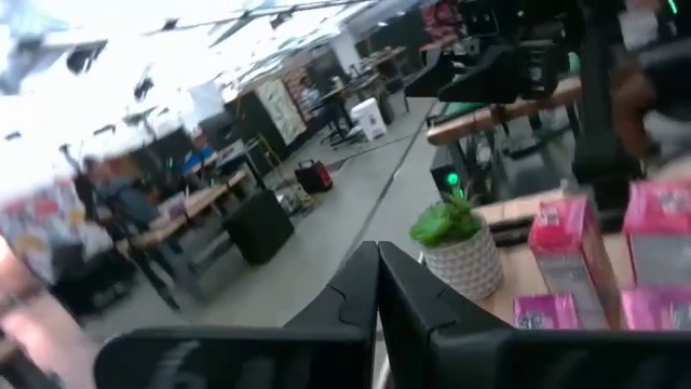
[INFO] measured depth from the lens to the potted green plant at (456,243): 0.63 m
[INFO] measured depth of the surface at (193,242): 3.87 m
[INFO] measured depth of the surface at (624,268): 0.55 m
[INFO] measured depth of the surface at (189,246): 3.82 m
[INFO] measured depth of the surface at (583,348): 0.04 m
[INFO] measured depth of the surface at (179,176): 4.36 m
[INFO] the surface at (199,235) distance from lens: 3.94 m
